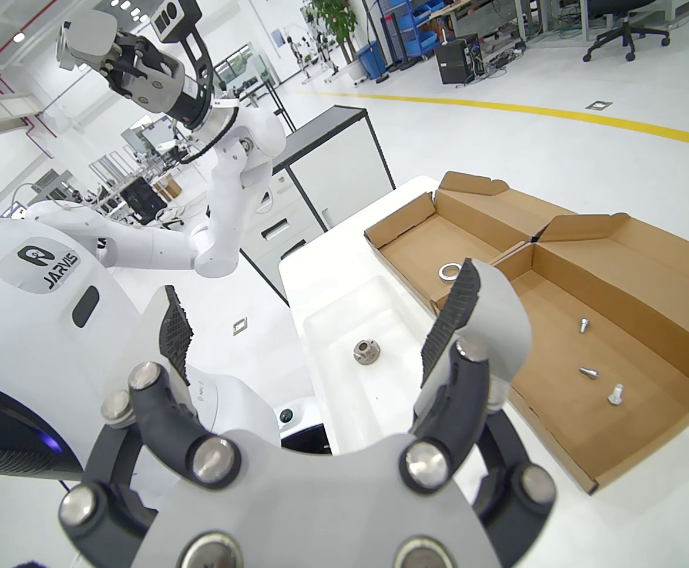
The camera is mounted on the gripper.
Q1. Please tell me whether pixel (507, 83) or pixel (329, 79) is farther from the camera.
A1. pixel (329, 79)

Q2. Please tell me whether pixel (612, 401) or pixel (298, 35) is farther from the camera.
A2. pixel (298, 35)

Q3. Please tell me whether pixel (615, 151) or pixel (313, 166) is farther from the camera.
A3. pixel (615, 151)

